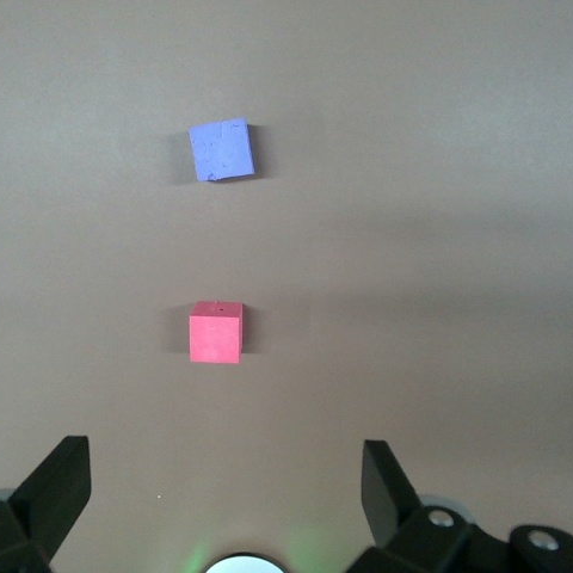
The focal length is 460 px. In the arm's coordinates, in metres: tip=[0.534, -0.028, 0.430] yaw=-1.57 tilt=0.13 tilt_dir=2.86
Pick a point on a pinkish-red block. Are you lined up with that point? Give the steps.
Pinkish-red block: at (216, 321)
Spot straight below the gripper: (260, 267)
Gap right in the image: about -0.050 m
Gap up in the image: about -0.055 m
Image right, in the arm's axes = (cos(yaw), sin(yaw)) = (cos(-1.57), sin(-1.57)) = (0.001, -1.000)
Image up, in the arm's axes = (-sin(yaw), cos(yaw)) = (1.000, 0.001)
Move = gap right * image right + gap up * image up = -0.050 * (0.001, -1.000) + (-0.055) * (1.000, 0.001) = (-0.055, 0.050) m
Goal = tip + move = (0.534, -0.028) + (-0.055, 0.050) = (0.479, 0.022) m
Length of the move = sqrt((-0.055)^2 + 0.050^2) = 0.074 m
Lined up (within 0.02 m)? 0.074 >= 0.02, so no
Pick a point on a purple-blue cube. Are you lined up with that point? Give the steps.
Purple-blue cube: at (221, 148)
Spot straight below the gripper: (260, 267)
Gap right in the image: about -0.038 m
Gap up in the image: about 0.141 m
Image right, in the arm's axes = (cos(yaw), sin(yaw)) = (cos(-1.57), sin(-1.57)) = (0.001, -1.000)
Image up, in the arm's axes = (-sin(yaw), cos(yaw)) = (1.000, 0.001)
Move = gap right * image right + gap up * image up = -0.038 * (0.001, -1.000) + 0.141 * (1.000, 0.001) = (0.141, 0.038) m
Goal = tip + move = (0.534, -0.028) + (0.141, 0.038) = (0.675, 0.010) m
Length of the move = sqrt(0.141^2 + 0.038^2) = 0.146 m
Lined up (within 0.02 m)? 0.146 >= 0.02, so no
